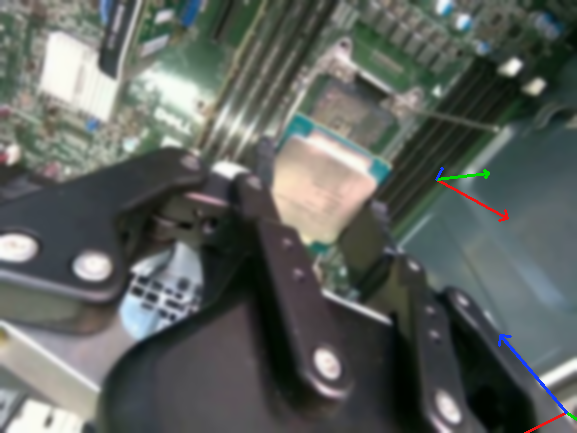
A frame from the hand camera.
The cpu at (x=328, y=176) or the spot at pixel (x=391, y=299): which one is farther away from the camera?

the cpu at (x=328, y=176)

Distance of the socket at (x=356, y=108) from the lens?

0.230 m

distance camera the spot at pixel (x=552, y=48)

0.209 m

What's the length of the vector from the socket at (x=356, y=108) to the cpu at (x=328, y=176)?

0.107 m

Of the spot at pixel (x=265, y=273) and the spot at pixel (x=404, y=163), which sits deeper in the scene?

the spot at pixel (x=404, y=163)

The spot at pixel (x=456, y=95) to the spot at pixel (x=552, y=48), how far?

0.057 m

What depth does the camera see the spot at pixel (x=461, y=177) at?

0.253 m

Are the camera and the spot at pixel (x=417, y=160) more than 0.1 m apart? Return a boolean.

true

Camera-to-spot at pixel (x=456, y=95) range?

0.222 m

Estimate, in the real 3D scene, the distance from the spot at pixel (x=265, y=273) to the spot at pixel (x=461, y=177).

0.222 m

